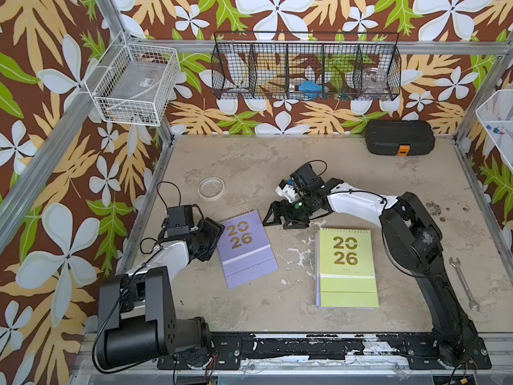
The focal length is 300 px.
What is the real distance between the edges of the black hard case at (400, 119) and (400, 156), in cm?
16.8
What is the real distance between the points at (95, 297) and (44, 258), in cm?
22.6
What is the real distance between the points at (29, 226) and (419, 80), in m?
1.156
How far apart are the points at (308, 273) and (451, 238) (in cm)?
46.6
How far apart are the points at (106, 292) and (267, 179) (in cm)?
69.5
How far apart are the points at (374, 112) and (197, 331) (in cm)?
93.4
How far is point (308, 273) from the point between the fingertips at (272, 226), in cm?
17.6
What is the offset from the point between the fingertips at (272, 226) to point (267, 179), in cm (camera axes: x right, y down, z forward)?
-3.2, -13.8, 16.2
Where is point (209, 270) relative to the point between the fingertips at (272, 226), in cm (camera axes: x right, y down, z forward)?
-18.2, 11.9, -5.2
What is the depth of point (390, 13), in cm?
88.1
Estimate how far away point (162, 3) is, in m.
0.866
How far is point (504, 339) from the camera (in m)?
0.788
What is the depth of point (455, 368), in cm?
68.2
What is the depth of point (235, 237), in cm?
94.6
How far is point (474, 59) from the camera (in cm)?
100.9
